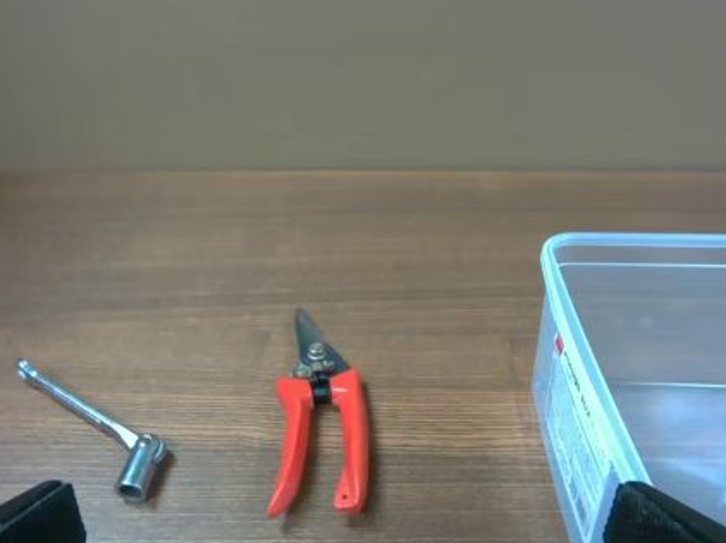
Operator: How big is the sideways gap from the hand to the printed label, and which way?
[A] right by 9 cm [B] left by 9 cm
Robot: [A]
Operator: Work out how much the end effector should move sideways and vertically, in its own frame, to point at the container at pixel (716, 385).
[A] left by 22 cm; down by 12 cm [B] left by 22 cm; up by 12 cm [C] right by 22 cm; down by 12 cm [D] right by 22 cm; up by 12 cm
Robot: [C]
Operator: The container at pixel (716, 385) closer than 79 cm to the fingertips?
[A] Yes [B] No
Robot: [A]
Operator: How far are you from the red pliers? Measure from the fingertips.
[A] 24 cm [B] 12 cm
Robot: [A]
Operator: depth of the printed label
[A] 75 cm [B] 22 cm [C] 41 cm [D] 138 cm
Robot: [B]
